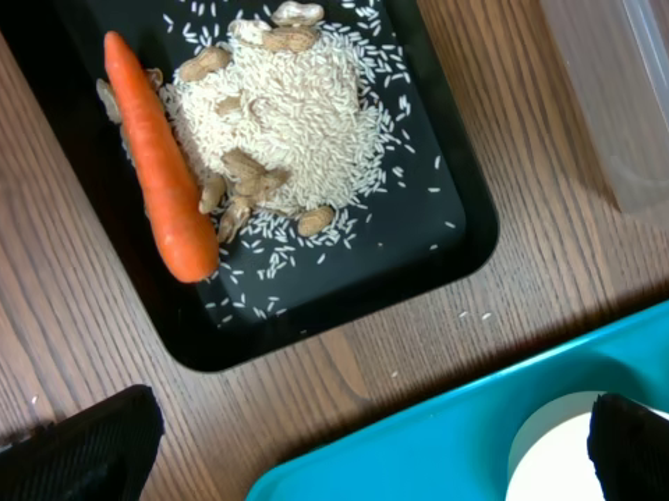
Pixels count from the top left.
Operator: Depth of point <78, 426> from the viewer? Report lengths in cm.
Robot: It's roughly 7.7 cm from the lens.
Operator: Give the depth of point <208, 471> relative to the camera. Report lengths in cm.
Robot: 30.8 cm.
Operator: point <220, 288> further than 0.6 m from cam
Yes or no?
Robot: no
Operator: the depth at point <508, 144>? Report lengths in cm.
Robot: Roughly 24.7 cm.
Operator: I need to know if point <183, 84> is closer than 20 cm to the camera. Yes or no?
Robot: no
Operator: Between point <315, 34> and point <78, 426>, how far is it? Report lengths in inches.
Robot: Just about 8.8 in.
